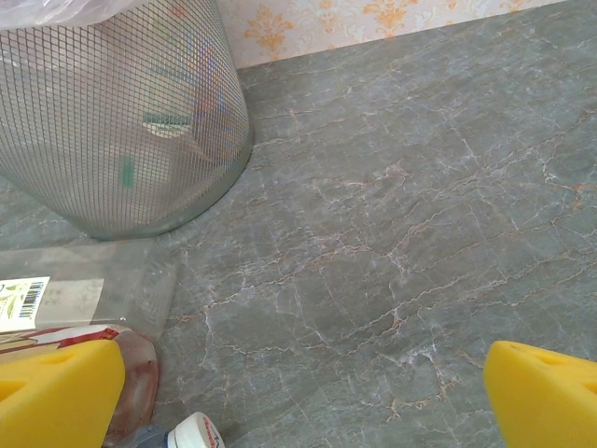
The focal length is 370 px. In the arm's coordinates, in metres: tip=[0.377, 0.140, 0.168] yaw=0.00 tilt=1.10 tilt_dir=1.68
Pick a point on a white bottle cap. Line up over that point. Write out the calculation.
White bottle cap: pixel (196, 431)
Going straight down, the gripper lands at: (359, 430)
Offset right in the picture ≈ -0.087 m
Offset up in the picture ≈ -0.003 m
Picture right, in the arm's axes = (cos(yaw), sin(yaw)) = (cos(0.00), sin(0.00)) = (1.000, 0.000)
Picture up, in the arm's axes = (-sin(yaw), cos(yaw)) = (0.000, 1.000)
Move = offset right · picture right + offset up · picture up = -0.087 · (1.000, 0.000) + (-0.003) · (0.000, 1.000) = (-0.087, -0.003) m
New position = tip + move = (0.377, 0.140) + (-0.087, -0.003) = (0.290, 0.137) m
Length of the move = √((-0.087)² + (-0.003)²) = 0.087 m
Lined up before moving (within 0.02 m)? 0.087 ≥ 0.02, so no
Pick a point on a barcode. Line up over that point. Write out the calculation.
Barcode: pixel (31, 300)
Going straight down, the gripper lands at: (359, 430)
Offset right in the picture ≈ -0.213 m
Offset up in the picture ≈ 0.077 m
Picture right, in the arm's axes = (cos(yaw), sin(yaw)) = (cos(0.00), sin(0.00)) = (1.000, 0.000)
Picture up, in the arm's axes = (-sin(yaw), cos(yaw)) = (0.000, 1.000)
Move = offset right · picture right + offset up · picture up = -0.213 · (1.000, 0.000) + 0.077 · (0.000, 1.000) = (-0.213, 0.077) m
New position = tip + move = (0.377, 0.140) + (-0.213, 0.077) = (0.164, 0.217) m
Length of the move = √((-0.213)² + 0.077²) = 0.226 m
Lined up before moving (within 0.02 m)? 0.226 ≥ 0.02, so no
